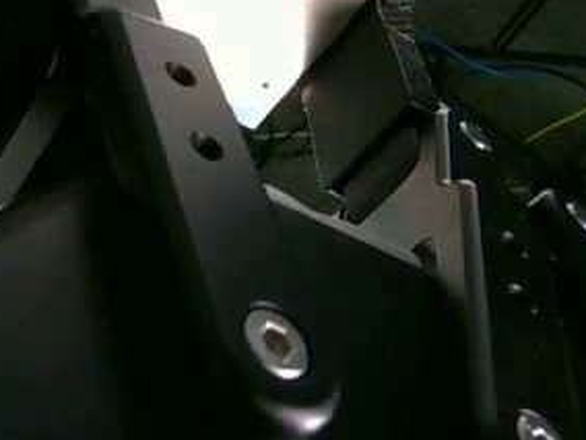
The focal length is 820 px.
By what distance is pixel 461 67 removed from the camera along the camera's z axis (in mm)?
1396

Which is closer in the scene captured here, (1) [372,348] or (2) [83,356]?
(2) [83,356]

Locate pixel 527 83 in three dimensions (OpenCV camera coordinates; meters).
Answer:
(0.397, -0.236, 1.451)

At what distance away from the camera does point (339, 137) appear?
0.508 ft

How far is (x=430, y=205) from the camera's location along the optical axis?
0.389 ft

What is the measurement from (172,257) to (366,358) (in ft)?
0.086

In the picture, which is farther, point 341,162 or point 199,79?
point 341,162

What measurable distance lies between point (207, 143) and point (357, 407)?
1.20 inches

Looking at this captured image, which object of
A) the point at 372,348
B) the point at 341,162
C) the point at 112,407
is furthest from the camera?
the point at 341,162

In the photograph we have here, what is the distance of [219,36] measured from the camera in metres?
0.153

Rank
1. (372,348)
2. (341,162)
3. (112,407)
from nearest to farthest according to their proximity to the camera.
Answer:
(112,407) < (372,348) < (341,162)

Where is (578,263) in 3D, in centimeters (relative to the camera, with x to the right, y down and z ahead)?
(4.1, 0.6, 12.5)

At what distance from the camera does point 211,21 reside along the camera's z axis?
0.492 feet

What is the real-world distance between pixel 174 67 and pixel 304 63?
7.5 centimetres

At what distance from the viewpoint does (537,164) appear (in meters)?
1.600

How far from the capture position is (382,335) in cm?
9.3

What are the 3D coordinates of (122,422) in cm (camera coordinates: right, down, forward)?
(-1.4, 1.6, 6.6)

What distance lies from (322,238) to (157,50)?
29mm

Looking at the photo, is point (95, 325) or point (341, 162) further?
point (341, 162)

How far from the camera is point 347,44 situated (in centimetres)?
16.0

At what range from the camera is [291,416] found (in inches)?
2.67
